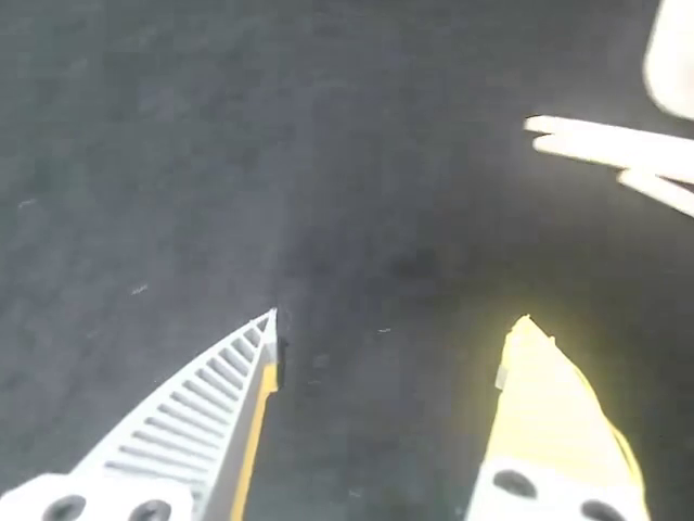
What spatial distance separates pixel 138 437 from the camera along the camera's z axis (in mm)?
87

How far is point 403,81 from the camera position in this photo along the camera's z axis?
0.725 feet

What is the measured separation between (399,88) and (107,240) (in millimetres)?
146

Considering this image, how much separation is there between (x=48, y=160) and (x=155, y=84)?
2.35 inches

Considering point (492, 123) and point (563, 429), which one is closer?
point (563, 429)

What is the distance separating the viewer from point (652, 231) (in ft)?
0.668

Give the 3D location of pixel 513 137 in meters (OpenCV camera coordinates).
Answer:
(0.072, -0.053, 0.212)

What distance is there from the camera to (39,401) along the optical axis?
0.695 ft

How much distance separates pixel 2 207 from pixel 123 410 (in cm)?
10.8

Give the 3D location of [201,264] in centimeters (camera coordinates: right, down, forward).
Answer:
(-6.5, 0.2, 21.7)

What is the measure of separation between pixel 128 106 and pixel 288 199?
8.5cm

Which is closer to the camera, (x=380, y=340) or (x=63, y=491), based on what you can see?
(x=63, y=491)

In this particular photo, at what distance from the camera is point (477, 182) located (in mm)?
216

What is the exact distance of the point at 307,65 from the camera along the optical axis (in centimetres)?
22.6

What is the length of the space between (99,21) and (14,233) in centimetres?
10.5

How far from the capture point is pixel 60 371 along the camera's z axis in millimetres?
212

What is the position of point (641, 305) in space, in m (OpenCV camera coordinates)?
(0.121, 0.019, 0.202)

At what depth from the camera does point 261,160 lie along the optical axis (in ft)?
0.727

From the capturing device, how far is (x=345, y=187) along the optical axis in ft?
0.715

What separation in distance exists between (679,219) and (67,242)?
0.261 m

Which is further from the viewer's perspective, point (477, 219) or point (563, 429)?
point (477, 219)
